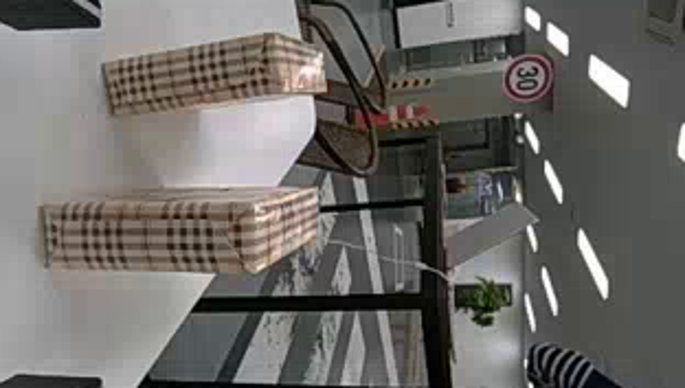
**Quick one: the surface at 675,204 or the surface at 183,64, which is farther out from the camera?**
surface at 675,204

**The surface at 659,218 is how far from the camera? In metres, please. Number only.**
4.22

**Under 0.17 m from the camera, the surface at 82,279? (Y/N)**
N

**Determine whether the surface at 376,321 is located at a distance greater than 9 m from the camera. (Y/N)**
N

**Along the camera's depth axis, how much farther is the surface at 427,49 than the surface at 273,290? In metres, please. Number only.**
7.73

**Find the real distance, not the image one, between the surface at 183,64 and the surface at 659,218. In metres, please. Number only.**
4.90

